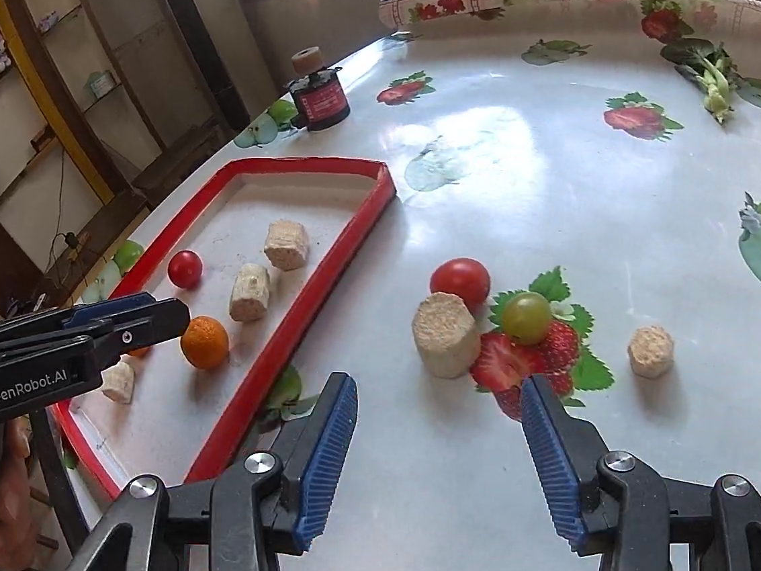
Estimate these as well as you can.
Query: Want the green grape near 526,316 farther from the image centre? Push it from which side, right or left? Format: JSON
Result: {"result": "left"}
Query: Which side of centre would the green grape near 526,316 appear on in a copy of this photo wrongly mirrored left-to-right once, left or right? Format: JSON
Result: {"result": "left"}
